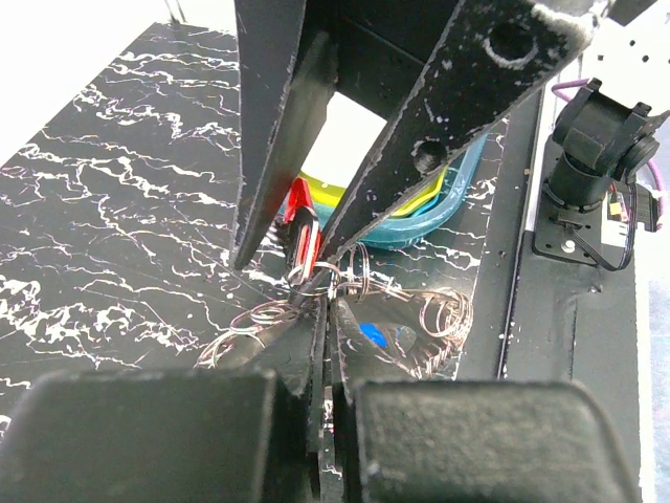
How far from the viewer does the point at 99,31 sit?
2.341 feet

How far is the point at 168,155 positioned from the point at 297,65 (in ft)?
1.844

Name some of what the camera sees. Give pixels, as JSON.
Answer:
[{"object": "blue key", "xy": [372, 333]}]

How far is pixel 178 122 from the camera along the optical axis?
2.089 feet

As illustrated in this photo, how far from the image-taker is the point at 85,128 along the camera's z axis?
64.6 centimetres

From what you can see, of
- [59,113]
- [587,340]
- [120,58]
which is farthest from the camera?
[120,58]

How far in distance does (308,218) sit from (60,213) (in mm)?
559

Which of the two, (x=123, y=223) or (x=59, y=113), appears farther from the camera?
(x=59, y=113)

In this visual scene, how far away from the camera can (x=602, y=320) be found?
1.362ft

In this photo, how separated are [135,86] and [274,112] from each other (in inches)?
28.47

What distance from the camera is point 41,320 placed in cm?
46.4

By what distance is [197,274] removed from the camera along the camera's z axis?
48.3 centimetres

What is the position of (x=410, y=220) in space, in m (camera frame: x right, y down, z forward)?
(0.072, -0.034, 0.397)

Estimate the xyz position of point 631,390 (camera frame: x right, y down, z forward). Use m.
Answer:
(0.276, 0.126, 0.377)

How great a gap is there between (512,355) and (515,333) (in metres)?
0.025

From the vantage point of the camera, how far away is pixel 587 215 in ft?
1.569

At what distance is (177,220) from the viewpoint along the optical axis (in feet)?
1.736

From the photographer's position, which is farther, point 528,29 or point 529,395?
point 528,29
